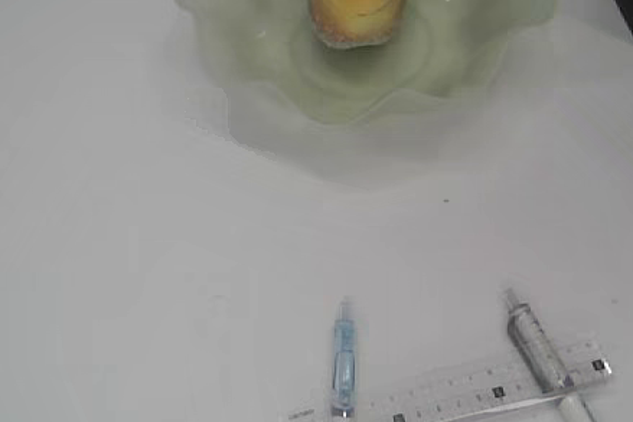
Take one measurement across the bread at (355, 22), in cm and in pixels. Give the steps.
Real size: about 5.1 cm
Endpoints: (313, 22), (398, 22)
Apparent size = 398 - 313 = 85 px
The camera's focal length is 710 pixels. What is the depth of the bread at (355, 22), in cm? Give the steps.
Depth = focal length * real size / apparent size = 710 * 5.1 / 85 = 42.6 cm
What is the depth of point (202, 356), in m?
0.380
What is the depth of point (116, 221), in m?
0.425
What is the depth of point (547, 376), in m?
0.345
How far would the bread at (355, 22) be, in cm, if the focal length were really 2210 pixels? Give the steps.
Depth = focal length * real size / apparent size = 2210 * 5.1 / 85 = 132.6 cm
